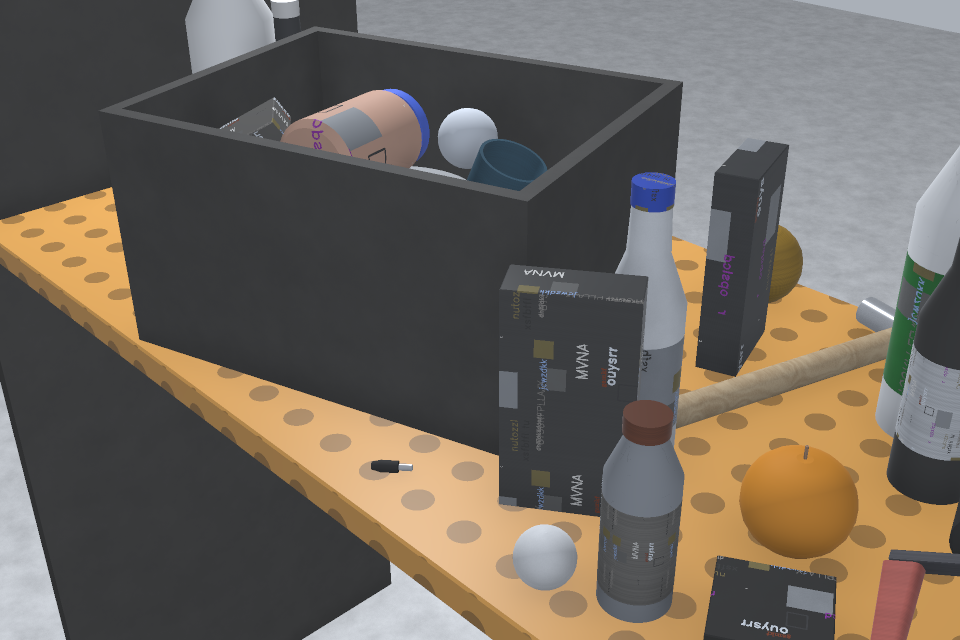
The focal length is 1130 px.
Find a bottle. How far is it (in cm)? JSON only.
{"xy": [640, 517], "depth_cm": 68.5}
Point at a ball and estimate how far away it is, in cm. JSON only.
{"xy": [465, 136], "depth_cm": 103.8}
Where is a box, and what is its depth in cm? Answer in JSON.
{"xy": [565, 381], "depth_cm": 76.9}
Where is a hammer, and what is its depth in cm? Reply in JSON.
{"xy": [793, 369], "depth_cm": 94.8}
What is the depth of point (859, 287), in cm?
300.3
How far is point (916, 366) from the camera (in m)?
0.799
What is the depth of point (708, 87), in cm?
449.5
